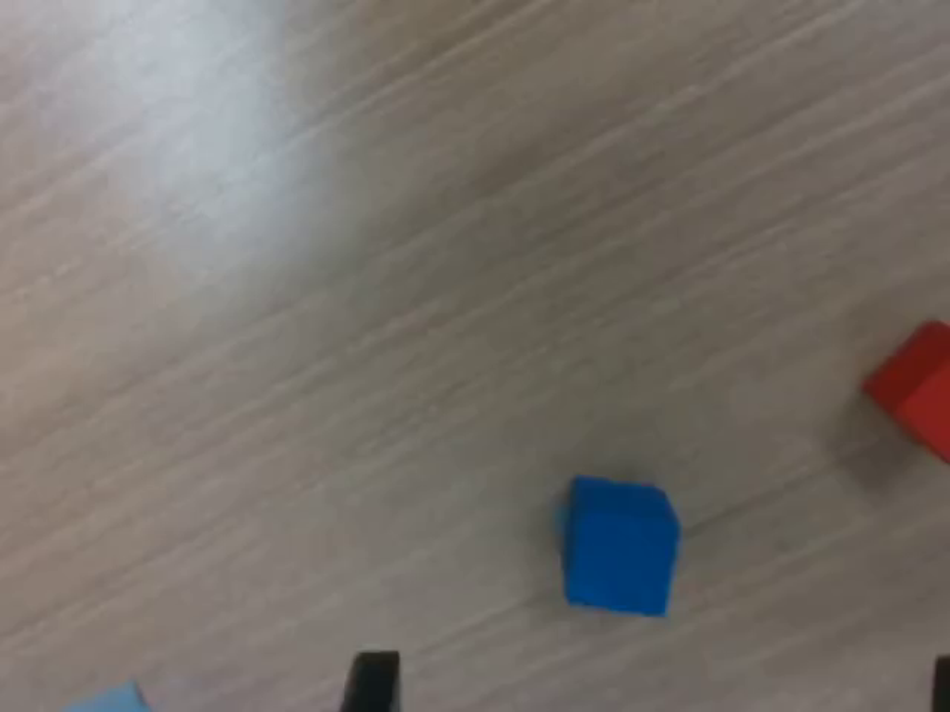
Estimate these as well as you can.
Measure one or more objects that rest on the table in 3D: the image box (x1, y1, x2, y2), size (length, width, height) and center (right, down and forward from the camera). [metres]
- blue cube: [563, 476, 680, 617]; [0.026, 0.025, 0.031]; [0.036, 0.047, 0.236] m

